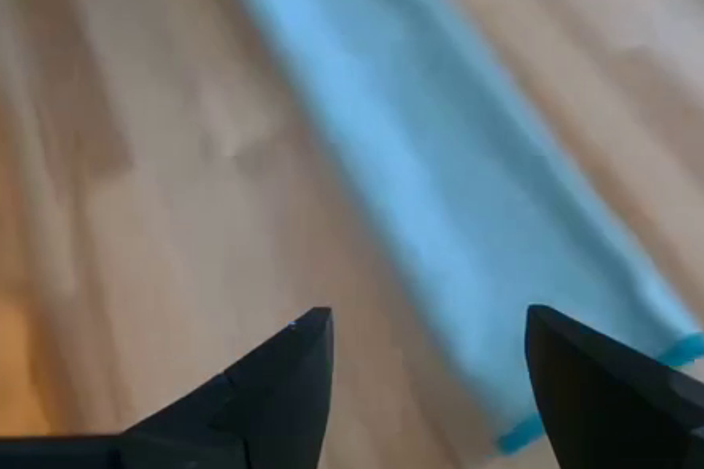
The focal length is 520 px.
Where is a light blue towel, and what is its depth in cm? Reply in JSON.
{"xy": [501, 232], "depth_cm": 23.1}
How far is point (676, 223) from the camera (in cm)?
22.4
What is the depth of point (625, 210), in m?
0.23
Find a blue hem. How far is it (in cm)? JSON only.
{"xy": [692, 347], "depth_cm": 20.2}
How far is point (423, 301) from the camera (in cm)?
22.3
